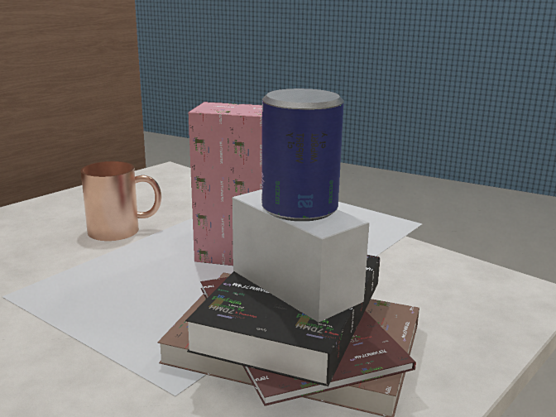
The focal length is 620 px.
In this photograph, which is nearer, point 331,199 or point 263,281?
point 331,199

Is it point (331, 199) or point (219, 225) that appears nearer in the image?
point (331, 199)

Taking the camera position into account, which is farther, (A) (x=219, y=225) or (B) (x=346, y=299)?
(A) (x=219, y=225)

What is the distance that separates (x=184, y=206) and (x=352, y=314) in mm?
501

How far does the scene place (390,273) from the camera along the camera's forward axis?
31.87 inches

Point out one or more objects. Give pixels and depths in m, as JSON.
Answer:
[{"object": "can", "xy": [301, 153], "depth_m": 0.540}, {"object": "mug", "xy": [114, 199], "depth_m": 0.872}, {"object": "box", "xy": [301, 256], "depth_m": 0.560}]

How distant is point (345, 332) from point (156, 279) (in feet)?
1.003

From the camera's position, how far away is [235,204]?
62.4 centimetres

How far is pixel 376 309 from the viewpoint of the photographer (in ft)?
2.204

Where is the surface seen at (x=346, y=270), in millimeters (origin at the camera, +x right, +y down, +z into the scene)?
(63, 57, 567)

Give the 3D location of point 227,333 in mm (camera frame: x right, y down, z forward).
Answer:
(-46, 112, 554)

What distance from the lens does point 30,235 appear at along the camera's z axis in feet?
2.975

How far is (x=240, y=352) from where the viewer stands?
1.827ft

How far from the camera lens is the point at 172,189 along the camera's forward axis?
1.104 metres

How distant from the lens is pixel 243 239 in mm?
627

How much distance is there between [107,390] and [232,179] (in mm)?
304

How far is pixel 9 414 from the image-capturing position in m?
0.545

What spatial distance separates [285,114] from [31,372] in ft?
1.158
